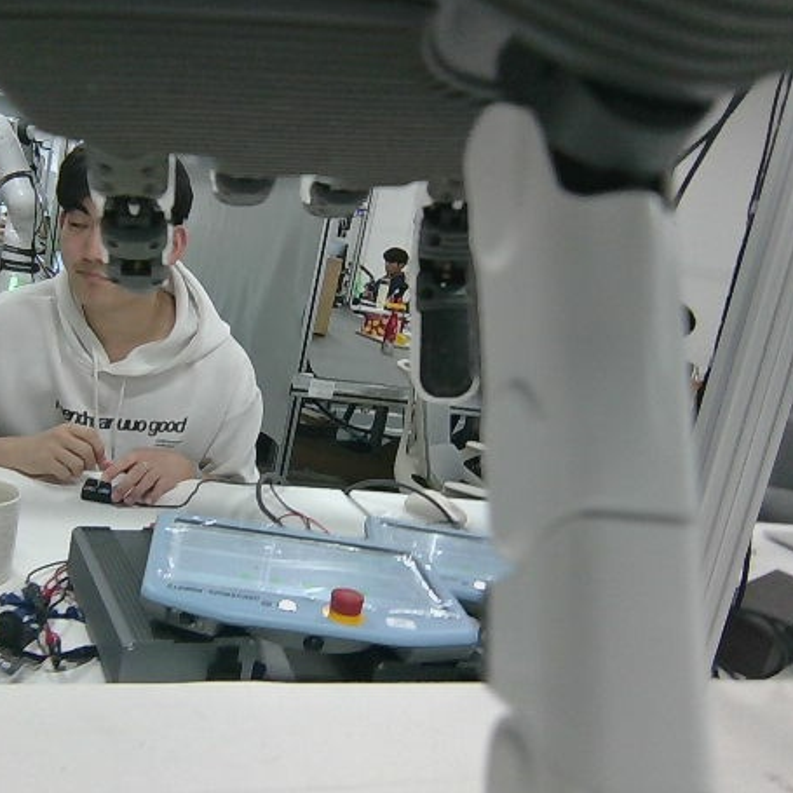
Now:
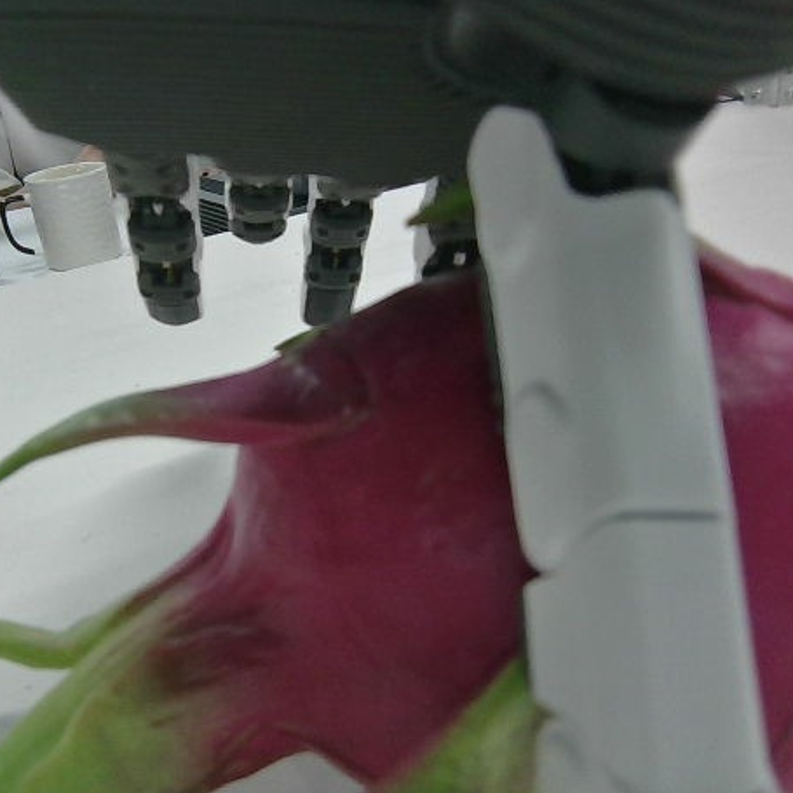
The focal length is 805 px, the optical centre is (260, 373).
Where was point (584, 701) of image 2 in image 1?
out of view
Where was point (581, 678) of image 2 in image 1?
out of view
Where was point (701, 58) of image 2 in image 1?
on the gripper
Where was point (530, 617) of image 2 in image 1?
out of view
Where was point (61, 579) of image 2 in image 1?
out of view
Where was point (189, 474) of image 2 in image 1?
out of view
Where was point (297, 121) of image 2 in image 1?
on the gripper
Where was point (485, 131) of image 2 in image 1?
on the gripper
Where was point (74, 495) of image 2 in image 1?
out of view
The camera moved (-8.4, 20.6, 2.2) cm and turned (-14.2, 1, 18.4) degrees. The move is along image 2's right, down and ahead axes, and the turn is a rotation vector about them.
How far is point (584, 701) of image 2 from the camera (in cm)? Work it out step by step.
In image 1: out of view, so can't triangulate
Depth by eye ≈ 6.7 cm
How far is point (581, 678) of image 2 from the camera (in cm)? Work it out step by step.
In image 1: out of view, so can't triangulate
Depth by eye ≈ 6.8 cm
